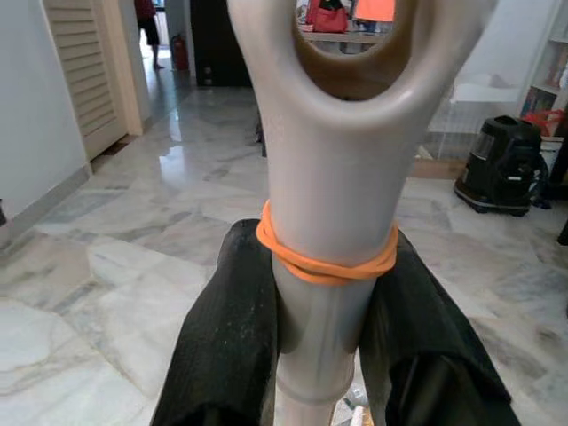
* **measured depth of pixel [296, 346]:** 79mm
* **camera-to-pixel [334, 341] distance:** 77mm
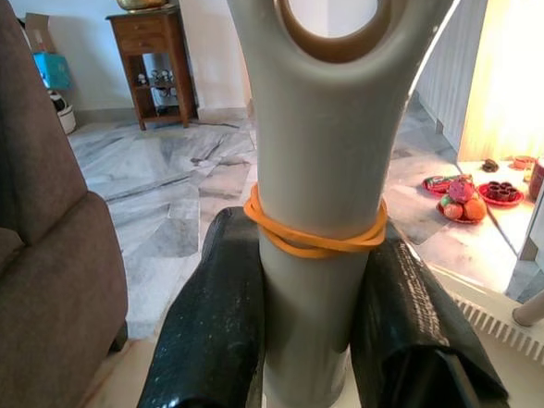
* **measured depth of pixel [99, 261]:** 858mm
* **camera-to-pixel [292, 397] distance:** 88mm
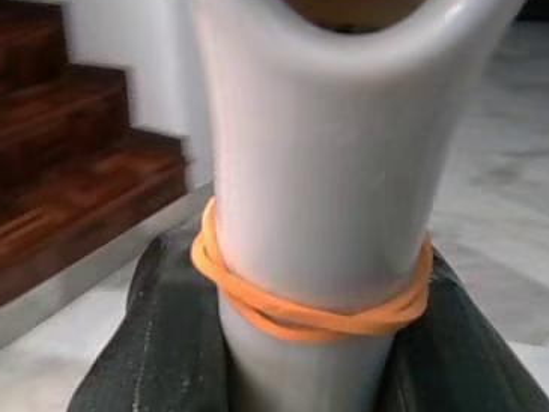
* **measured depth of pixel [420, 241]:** 63mm
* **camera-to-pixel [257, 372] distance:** 67mm
